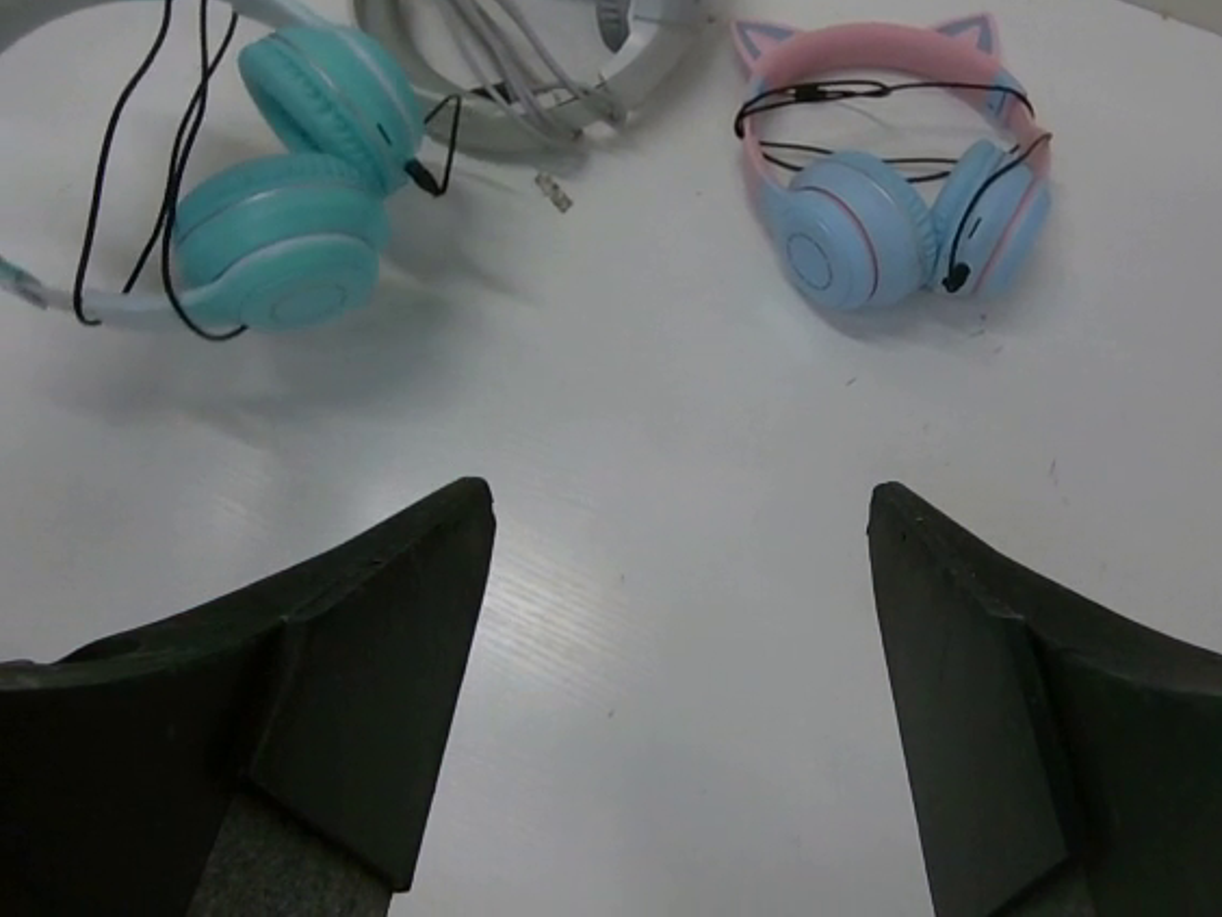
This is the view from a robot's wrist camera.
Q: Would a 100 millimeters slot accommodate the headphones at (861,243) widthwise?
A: No.
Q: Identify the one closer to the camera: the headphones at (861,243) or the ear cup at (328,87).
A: The ear cup.
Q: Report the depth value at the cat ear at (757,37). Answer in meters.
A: Approximately 0.521 meters.
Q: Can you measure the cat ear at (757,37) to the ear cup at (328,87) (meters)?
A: Approximately 0.264 meters.
